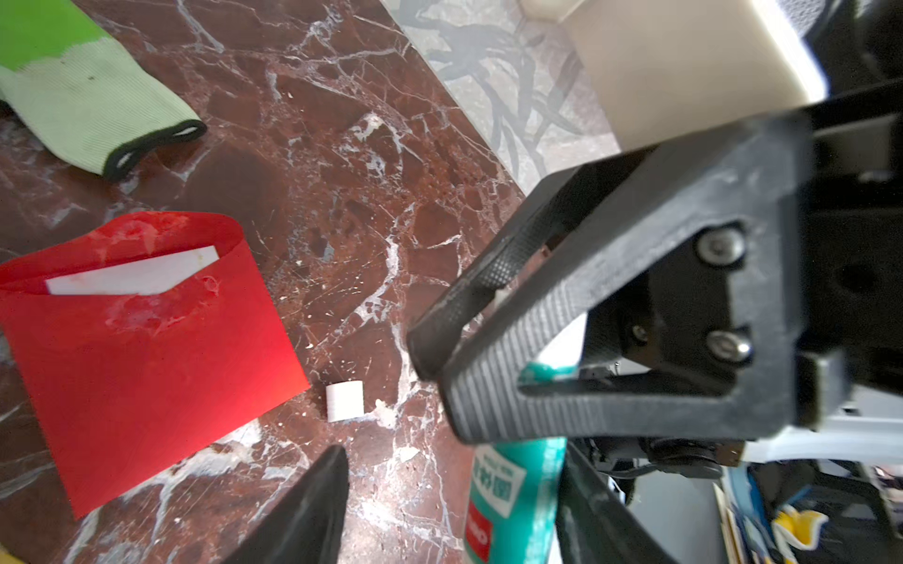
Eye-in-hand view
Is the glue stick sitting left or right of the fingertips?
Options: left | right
right
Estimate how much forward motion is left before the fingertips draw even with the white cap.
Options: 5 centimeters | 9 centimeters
9 centimeters
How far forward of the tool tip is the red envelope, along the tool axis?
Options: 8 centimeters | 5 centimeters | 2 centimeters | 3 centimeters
8 centimeters
